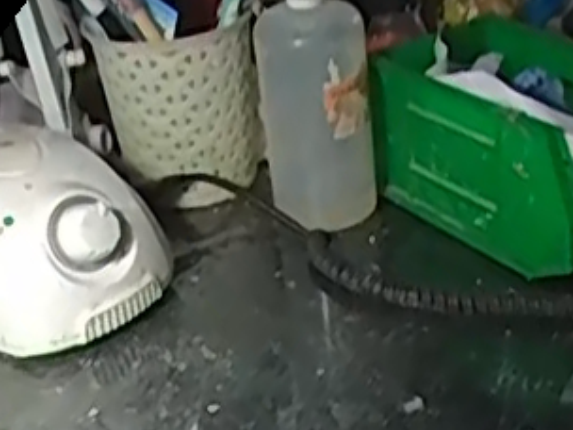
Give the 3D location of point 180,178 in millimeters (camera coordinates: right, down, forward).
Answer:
(-64, -22, 643)

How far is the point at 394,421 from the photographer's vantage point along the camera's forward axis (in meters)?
0.46

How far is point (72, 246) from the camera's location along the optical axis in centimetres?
51.3

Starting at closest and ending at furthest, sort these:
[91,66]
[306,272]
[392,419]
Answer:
1. [392,419]
2. [306,272]
3. [91,66]

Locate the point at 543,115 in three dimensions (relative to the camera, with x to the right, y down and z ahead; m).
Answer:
(0.124, -0.048, 0.510)

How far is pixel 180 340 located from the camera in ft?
1.73

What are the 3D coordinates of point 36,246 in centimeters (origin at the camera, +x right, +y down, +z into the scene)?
(-12.0, 1.5, 51.1)

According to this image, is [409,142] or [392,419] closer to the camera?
[392,419]

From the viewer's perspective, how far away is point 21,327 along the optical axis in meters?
0.51

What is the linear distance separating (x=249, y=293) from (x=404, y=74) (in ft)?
0.48

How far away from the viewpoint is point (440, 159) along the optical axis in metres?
0.58

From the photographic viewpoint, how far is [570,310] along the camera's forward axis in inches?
19.87

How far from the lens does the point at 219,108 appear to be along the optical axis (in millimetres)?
631

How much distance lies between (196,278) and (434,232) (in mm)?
134

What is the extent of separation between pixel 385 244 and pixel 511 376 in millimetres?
140

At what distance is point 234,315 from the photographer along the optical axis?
0.54 m

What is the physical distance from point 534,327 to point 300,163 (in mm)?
163

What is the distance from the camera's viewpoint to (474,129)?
54.4 cm

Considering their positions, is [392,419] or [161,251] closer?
[392,419]

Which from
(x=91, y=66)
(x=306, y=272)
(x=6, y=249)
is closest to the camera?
(x=6, y=249)

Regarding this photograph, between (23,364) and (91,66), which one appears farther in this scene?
(91,66)

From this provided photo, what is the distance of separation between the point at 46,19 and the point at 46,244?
15.4 cm

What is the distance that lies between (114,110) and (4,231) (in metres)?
0.15
